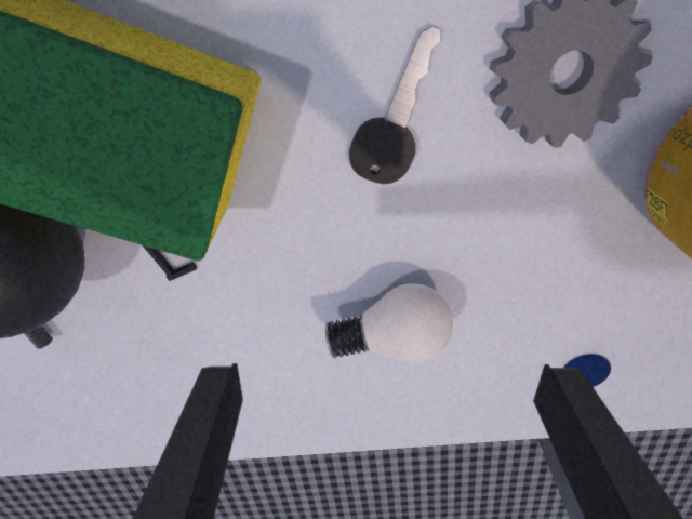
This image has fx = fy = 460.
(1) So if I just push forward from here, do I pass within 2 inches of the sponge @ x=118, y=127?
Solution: No
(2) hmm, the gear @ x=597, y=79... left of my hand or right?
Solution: right
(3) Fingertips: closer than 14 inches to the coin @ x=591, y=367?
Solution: Yes
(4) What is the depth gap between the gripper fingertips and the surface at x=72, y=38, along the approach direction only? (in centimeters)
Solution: 5.6
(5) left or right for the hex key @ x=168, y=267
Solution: left
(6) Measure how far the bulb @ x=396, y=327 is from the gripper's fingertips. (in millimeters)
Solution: 79
